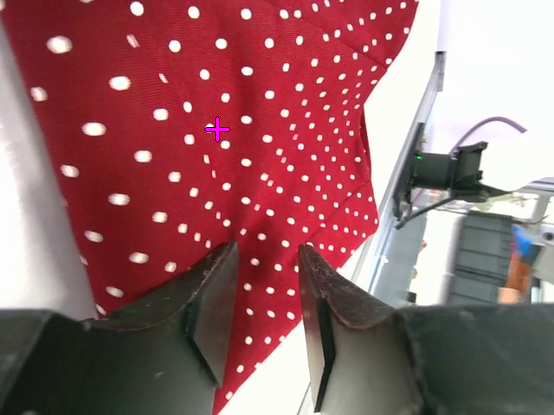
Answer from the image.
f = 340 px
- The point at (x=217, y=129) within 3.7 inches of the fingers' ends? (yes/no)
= yes
